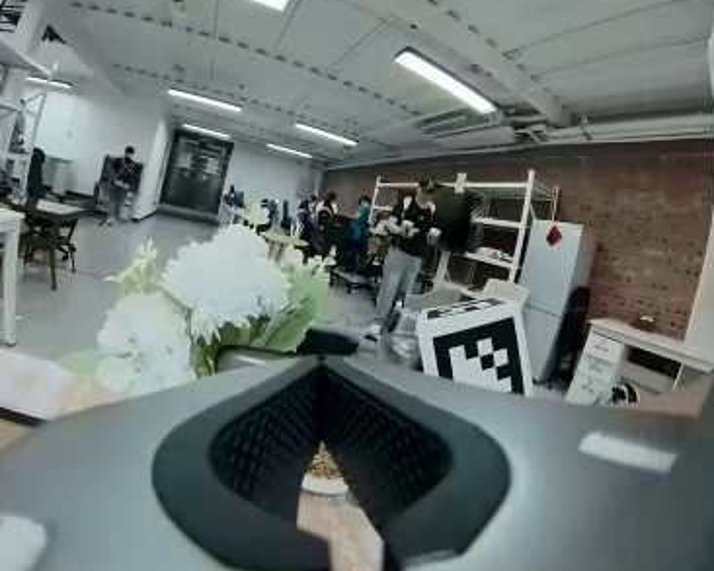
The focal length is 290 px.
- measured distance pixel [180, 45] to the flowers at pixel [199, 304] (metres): 4.5
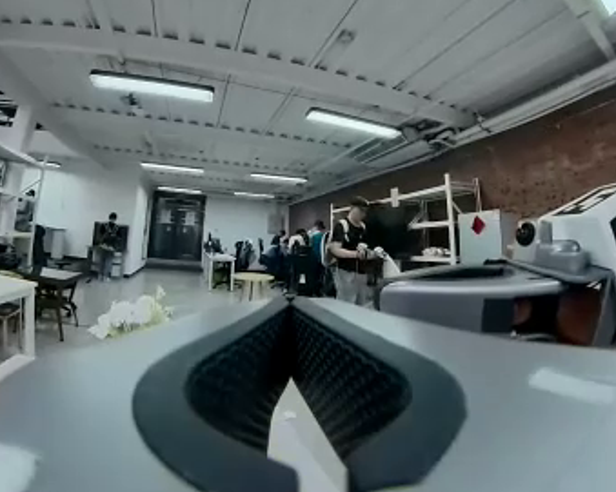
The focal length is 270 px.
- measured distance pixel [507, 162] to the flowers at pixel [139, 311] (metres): 3.9
